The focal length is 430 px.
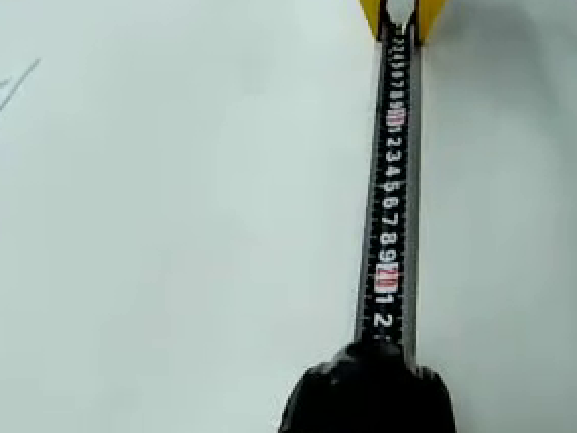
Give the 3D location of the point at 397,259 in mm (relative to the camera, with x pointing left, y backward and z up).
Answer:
(-48, -187, -19)

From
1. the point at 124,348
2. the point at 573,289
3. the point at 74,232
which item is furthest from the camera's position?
the point at 74,232

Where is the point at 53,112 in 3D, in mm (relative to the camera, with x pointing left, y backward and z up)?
(207, -330, 90)

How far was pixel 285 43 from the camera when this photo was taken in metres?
0.314

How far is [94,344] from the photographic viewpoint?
198mm

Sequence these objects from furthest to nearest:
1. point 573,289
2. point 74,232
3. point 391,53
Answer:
point 391,53
point 74,232
point 573,289

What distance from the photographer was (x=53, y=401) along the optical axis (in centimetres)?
18.4

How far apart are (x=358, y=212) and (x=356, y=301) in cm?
4.8

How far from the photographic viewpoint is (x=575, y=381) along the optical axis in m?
0.143

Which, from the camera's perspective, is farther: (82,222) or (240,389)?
(82,222)

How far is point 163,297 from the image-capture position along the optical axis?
0.206m

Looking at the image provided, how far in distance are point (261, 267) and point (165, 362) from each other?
0.064 m

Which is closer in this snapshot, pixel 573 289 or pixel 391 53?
pixel 573 289

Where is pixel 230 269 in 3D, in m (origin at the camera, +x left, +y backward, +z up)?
(0.028, -0.207, -0.025)

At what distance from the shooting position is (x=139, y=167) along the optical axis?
26.2 cm

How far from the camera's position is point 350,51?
29.5 cm

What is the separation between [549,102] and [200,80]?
9.60 inches

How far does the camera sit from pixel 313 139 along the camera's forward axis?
247 millimetres

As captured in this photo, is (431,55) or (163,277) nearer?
(163,277)

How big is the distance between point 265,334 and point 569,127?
0.216 m

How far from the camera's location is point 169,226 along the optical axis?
0.230 metres

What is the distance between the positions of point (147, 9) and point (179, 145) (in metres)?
0.246

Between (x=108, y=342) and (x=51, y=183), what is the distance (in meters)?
0.139
